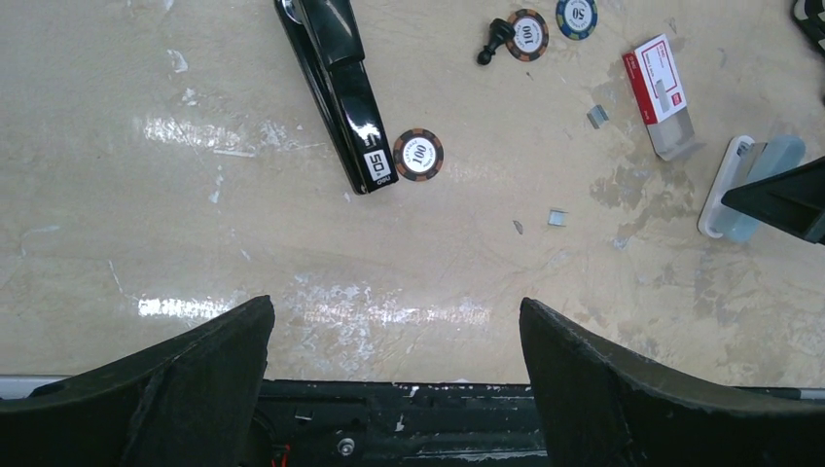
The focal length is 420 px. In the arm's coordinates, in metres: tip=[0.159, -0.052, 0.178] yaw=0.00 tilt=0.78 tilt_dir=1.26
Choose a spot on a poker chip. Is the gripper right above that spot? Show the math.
Poker chip: at (418, 154)
Where the gripper would land: (338, 244)
Offset right in the picture ~ 0.061 m
Offset up in the picture ~ 0.069 m
Picture right, in the arm's axes = (cos(yaw), sin(yaw)) = (cos(0.00), sin(0.00)) = (1.000, 0.000)
Picture up, in the arm's axes = (-sin(yaw), cos(yaw)) = (0.000, 1.000)
Move = offset right * picture right + offset up * picture up = 0.061 * (1.000, 0.000) + 0.069 * (0.000, 1.000) = (0.061, 0.069) m
Goal = tip + move = (0.159, -0.052) + (0.061, 0.069) = (0.220, 0.017) m
Length of the move = sqrt(0.061**2 + 0.069**2) = 0.092 m
Lined up (within 0.02 m)? 0.092 >= 0.02, so no
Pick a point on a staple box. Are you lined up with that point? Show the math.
Staple box: at (662, 92)
Where the gripper would land: (338, 244)
Offset right in the picture ~ 0.282 m
Offset up in the picture ~ 0.130 m
Picture right, in the arm's axes = (cos(yaw), sin(yaw)) = (cos(0.00), sin(0.00)) = (1.000, 0.000)
Picture up, in the arm's axes = (-sin(yaw), cos(yaw)) = (0.000, 1.000)
Move = offset right * picture right + offset up * picture up = 0.282 * (1.000, 0.000) + 0.130 * (0.000, 1.000) = (0.282, 0.130) m
Goal = tip + move = (0.159, -0.052) + (0.282, 0.130) = (0.441, 0.078) m
Length of the move = sqrt(0.282**2 + 0.130**2) = 0.311 m
Lined up (within 0.02 m)? 0.311 >= 0.02, so no
